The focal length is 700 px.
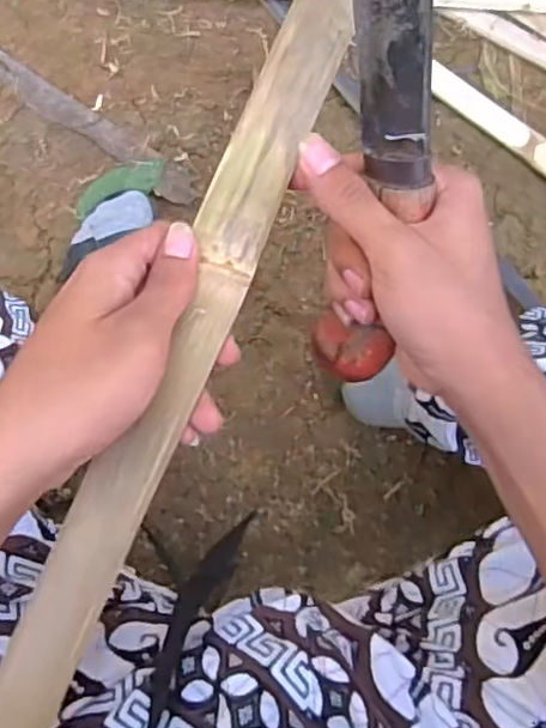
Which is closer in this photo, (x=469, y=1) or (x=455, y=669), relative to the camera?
(x=455, y=669)

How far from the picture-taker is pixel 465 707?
1.383 ft

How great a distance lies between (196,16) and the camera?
2.425 feet

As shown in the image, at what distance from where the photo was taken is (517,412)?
12.00 inches

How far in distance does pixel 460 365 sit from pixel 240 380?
48.5cm

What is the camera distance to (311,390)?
2.553 feet

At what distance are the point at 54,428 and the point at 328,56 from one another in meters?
0.213

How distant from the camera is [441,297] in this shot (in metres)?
0.290

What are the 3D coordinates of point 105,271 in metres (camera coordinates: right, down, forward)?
(-0.071, -0.042, 0.293)

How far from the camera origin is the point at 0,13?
2.398 ft

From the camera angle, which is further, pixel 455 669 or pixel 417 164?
pixel 455 669

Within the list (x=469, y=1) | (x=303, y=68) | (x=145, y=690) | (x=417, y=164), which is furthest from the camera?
(x=469, y=1)

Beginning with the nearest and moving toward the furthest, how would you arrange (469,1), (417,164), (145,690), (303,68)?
(417,164), (303,68), (145,690), (469,1)

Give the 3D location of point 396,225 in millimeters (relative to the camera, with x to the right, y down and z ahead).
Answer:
(52, -60, 290)

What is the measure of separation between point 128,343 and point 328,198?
0.103 meters

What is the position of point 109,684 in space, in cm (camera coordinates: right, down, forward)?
(-8.8, 16.5, 41.3)

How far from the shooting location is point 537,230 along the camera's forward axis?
2.511 ft

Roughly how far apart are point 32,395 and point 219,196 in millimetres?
126

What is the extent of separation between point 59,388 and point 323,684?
8.61 inches

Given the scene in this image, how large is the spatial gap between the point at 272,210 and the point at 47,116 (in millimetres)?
526

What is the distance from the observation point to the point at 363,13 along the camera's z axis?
0.268 m

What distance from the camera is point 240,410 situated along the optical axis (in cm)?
77.6

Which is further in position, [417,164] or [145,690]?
[145,690]
